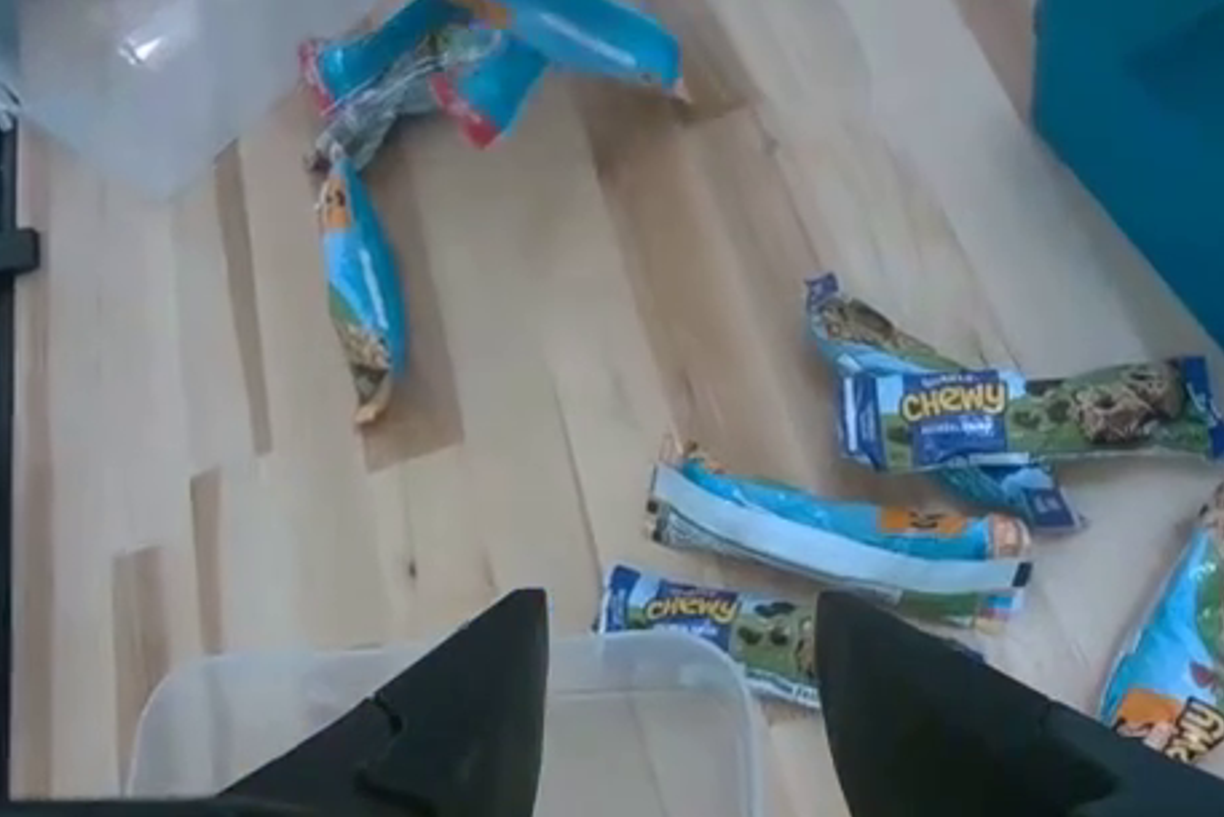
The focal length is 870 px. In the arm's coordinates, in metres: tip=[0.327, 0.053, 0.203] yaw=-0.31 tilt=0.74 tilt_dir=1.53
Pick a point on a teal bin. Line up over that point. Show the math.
Teal bin: at (1161, 54)
Where the gripper would land: (774, 734)
Offset right in the picture: about 0.174 m
Offset up in the picture: about 0.265 m
Picture right, in the arm's axes = (cos(yaw), sin(yaw)) = (cos(-0.31), sin(-0.31)) = (0.952, -0.305)
Picture up, in the arm's axes = (-sin(yaw), cos(yaw)) = (0.305, 0.952)
Move = offset right * picture right + offset up * picture up = 0.174 * (0.952, -0.305) + 0.265 * (0.305, 0.952) = (0.246, 0.199) m
Target = tip + move = (0.327, 0.053) + (0.246, 0.199) = (0.573, 0.252) m
Length of the move = sqrt(0.246^2 + 0.199^2) = 0.316 m
Already lined up (within 0.02 m)? 0.316 >= 0.02, so no
